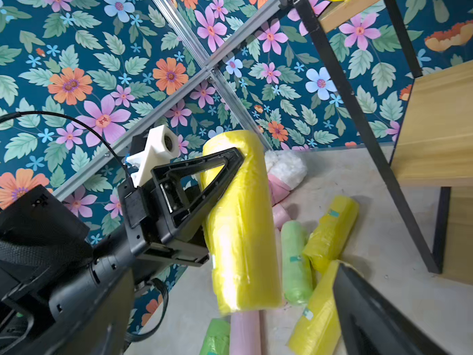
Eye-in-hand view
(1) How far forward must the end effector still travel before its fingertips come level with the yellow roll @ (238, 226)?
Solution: It's 65 millimeters.
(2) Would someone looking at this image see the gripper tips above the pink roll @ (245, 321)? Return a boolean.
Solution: True.
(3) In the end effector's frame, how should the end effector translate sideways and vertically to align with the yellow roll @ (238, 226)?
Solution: The sideways and vertical offset from the gripper's axis to the yellow roll @ (238, 226) is 7 millimeters right and 34 millimeters down.
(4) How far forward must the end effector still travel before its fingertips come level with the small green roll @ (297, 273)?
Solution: It's 196 millimeters.
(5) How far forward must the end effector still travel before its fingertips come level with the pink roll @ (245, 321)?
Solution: It's 159 millimeters.
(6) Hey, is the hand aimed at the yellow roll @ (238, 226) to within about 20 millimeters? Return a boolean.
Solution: False
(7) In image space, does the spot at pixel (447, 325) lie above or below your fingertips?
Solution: In the shot, the spot at pixel (447, 325) is below the fingertips.
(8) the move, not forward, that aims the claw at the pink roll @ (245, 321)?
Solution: The move is 27 millimeters right and 321 millimeters down.
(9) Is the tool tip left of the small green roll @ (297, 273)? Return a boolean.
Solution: True
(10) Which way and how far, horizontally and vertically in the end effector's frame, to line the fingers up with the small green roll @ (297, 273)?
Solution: The in-plane displacement from the gripper axis to the small green roll @ (297, 273) amounts to 115 millimeters right and 257 millimeters down.
